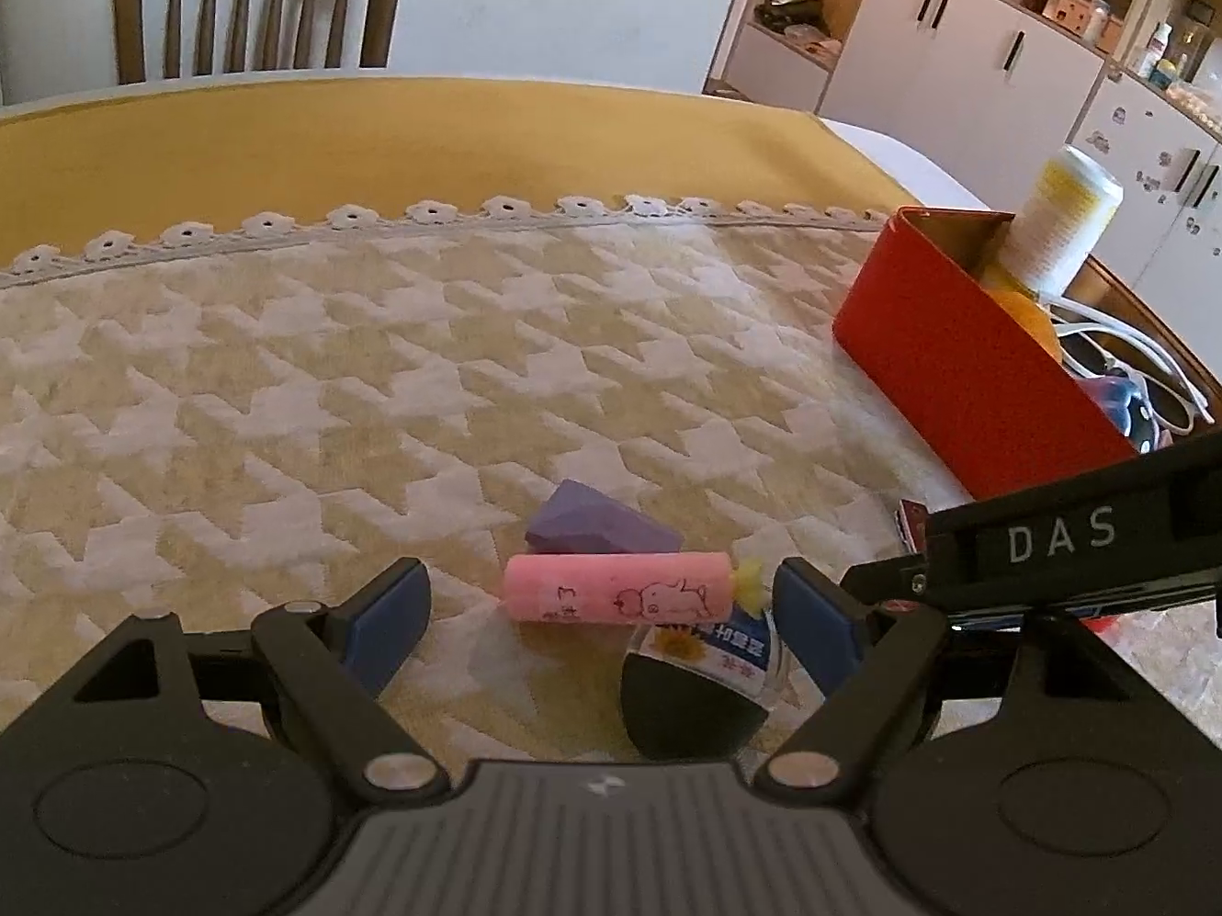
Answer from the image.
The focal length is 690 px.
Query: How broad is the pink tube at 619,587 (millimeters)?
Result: around 16 millimeters
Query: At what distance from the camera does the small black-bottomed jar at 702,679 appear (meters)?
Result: around 0.146 meters
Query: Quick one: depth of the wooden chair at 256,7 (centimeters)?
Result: around 79.3 centimeters
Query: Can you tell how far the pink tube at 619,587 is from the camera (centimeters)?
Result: around 15.0 centimeters
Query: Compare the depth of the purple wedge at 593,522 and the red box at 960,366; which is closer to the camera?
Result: the purple wedge
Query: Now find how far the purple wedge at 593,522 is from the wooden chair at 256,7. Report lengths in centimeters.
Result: around 100.8 centimeters
